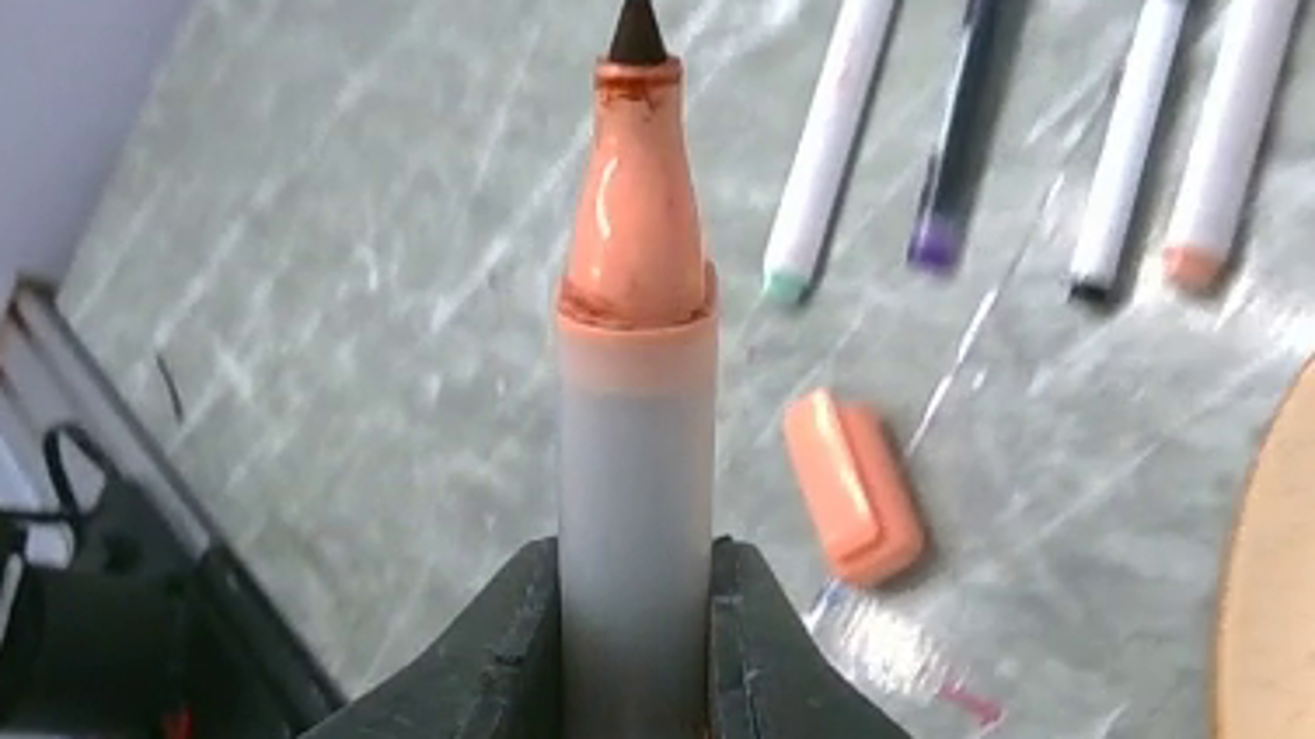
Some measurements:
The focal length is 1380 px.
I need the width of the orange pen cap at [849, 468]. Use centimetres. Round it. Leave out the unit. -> 2
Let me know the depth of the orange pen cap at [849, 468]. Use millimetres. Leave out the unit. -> 320
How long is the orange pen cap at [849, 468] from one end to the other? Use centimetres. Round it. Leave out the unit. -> 5
